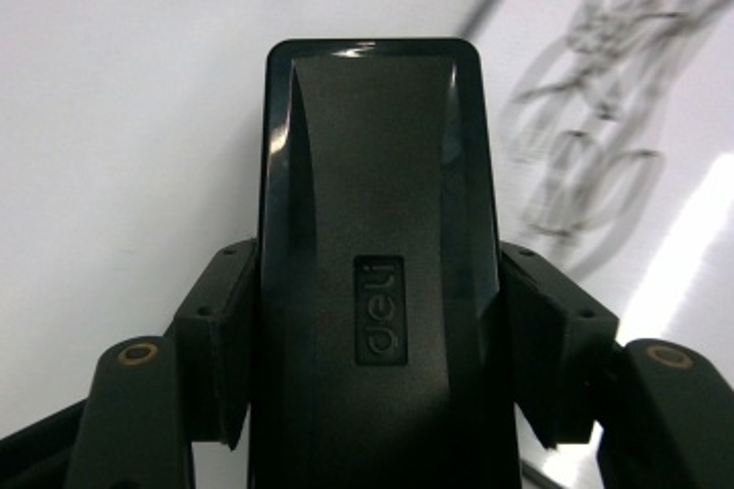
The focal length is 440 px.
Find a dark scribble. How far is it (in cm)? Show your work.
Position in the image: (582, 113)
Edges: (520, 79), (655, 138)
Span in the image = sqrt((655 - 520)^2 + (138 - 79)^2) = 147 px
Real span ≈ 3.9 cm
Depth = focal length * real span / span in the image = 440 * 3.9 / 147 = 11.7 cm
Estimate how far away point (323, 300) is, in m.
0.076
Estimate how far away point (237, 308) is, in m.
0.072
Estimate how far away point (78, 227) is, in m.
0.139
